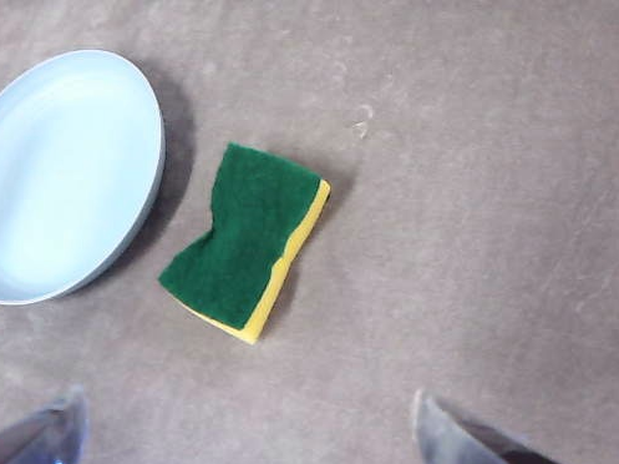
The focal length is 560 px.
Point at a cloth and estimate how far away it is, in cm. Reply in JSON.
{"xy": [245, 241], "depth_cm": 31.5}
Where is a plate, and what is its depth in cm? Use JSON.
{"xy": [54, 174], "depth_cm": 43.6}
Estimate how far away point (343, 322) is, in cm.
31.4
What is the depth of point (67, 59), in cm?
43.4
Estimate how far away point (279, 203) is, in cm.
31.6
